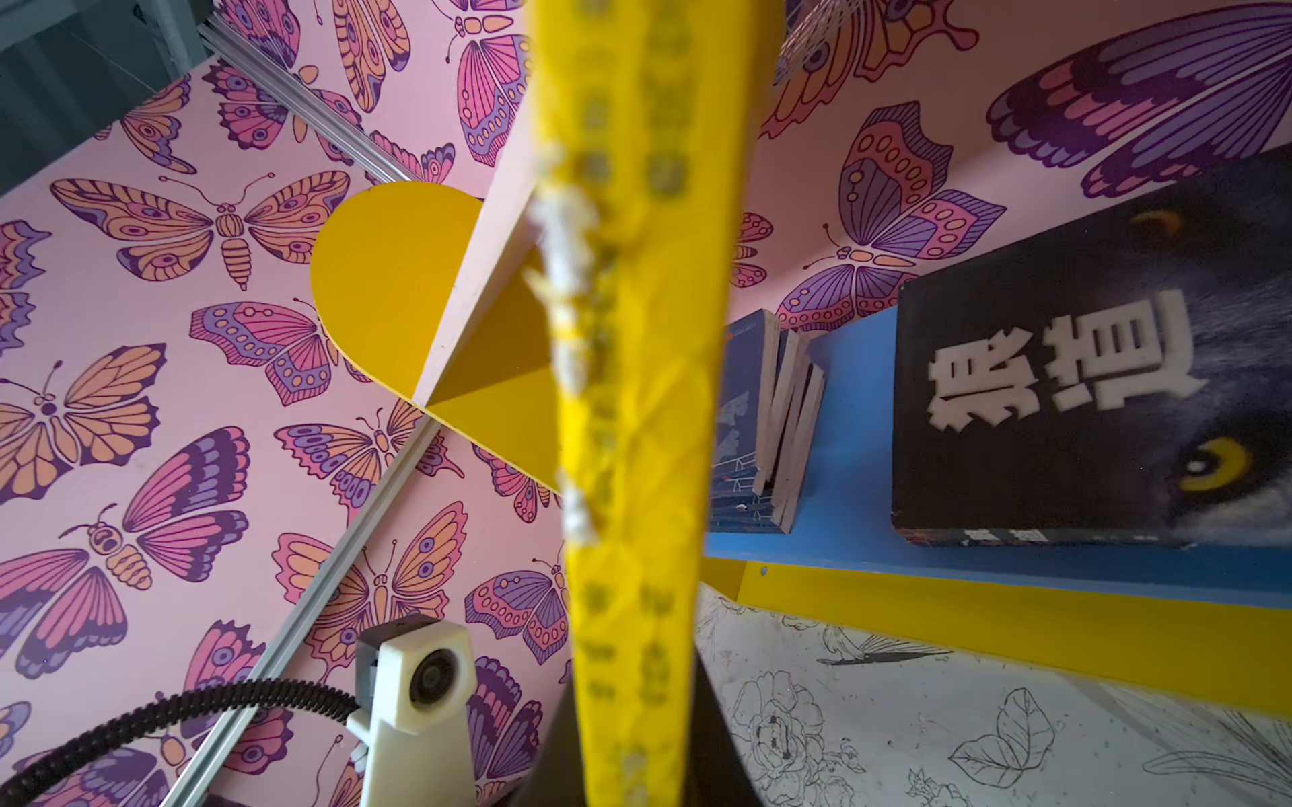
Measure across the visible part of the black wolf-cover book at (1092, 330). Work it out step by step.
Actual size ≈ 14.7 cm
Endpoints: (1092, 214), (1092, 543)
Size in the image = 543 - 214 = 329 px
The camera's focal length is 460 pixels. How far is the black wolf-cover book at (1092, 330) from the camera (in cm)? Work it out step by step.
Distance from the camera = focal length · actual size / size in the image = 460 · 14.7 / 329 = 20.6 cm
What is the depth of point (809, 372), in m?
0.369
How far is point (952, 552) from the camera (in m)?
0.231
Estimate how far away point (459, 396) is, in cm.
40.9
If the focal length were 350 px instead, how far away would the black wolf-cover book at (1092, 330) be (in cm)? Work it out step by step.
Distance from the camera = focal length · actual size / size in the image = 350 · 14.7 / 329 = 15.6 cm
